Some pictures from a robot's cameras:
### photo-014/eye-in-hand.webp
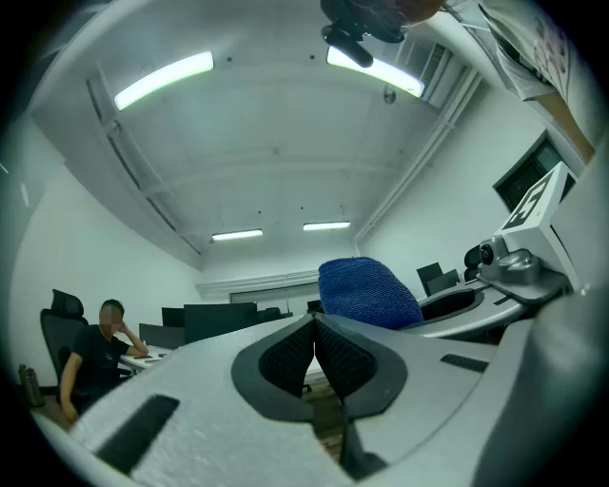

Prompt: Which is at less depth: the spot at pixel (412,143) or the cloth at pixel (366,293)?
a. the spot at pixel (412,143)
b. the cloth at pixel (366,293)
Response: b

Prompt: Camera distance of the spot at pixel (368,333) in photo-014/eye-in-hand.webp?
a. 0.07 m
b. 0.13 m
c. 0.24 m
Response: a

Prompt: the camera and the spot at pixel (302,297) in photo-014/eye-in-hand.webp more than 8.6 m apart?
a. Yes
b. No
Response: b

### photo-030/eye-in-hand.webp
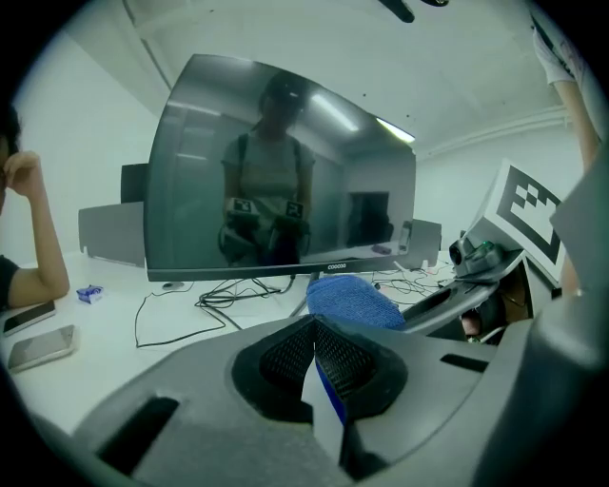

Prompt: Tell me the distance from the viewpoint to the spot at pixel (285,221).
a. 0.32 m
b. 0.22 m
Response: b

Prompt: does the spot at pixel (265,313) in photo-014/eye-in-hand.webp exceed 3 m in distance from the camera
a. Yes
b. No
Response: b

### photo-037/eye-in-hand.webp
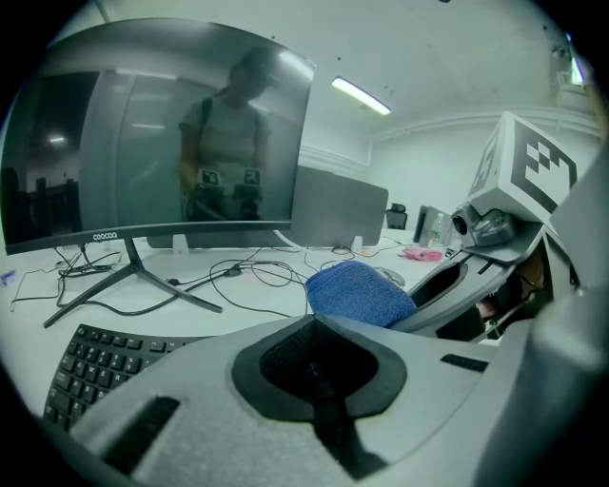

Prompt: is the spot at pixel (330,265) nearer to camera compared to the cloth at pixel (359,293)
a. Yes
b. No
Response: b

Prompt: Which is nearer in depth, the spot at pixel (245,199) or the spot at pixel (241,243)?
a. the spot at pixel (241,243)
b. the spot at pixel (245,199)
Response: b

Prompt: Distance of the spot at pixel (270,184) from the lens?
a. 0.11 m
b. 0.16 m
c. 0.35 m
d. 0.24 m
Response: d

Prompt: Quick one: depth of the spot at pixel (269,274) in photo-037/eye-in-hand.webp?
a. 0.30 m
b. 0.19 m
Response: a

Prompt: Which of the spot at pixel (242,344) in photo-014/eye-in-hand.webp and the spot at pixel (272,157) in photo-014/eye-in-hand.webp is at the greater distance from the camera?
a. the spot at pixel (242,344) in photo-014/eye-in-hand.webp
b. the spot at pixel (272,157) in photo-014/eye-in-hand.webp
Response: b

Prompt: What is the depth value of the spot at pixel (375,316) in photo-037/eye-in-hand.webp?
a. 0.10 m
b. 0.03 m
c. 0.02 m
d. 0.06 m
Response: a

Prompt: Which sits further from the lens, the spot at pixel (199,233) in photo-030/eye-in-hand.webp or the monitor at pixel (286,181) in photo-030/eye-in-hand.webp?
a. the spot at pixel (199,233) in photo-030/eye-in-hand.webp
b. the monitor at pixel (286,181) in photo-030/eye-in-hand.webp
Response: b

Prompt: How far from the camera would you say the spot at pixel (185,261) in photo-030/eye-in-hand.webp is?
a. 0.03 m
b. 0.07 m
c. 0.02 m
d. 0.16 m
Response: d

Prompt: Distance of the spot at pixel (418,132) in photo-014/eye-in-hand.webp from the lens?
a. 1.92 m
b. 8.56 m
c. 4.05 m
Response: a

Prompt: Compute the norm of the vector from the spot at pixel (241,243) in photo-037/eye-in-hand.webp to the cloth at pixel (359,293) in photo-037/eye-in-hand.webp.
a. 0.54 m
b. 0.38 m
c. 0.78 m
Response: b

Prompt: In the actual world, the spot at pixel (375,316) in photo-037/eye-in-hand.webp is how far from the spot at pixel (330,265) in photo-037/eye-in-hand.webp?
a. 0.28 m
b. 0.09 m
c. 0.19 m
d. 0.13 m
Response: a

